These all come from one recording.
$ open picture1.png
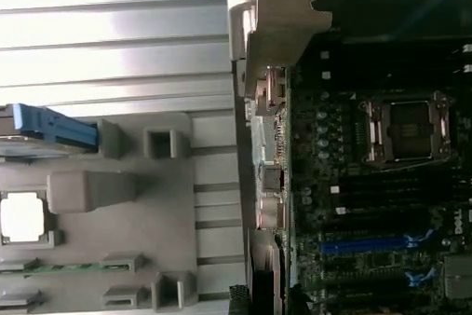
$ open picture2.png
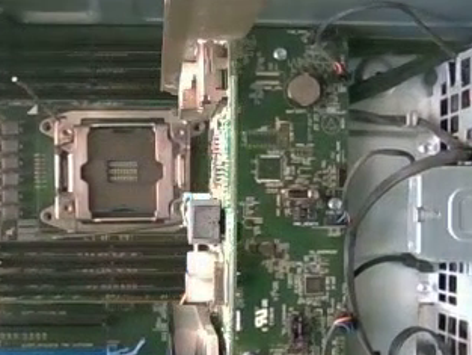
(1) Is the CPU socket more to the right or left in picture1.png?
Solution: Right.
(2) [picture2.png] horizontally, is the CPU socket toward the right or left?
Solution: Left.
